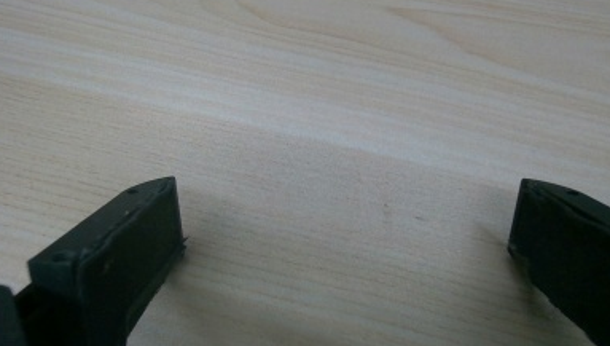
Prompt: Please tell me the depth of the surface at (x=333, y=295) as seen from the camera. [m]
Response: approx. 0.094m

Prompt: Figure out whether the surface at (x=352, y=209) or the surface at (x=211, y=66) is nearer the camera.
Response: the surface at (x=352, y=209)

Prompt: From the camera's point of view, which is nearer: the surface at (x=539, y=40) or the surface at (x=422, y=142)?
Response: the surface at (x=422, y=142)

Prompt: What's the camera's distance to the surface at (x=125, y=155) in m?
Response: approx. 0.117m

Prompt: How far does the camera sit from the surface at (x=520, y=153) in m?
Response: approx. 0.114m

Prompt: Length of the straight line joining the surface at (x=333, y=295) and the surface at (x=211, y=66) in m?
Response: approx. 0.097m

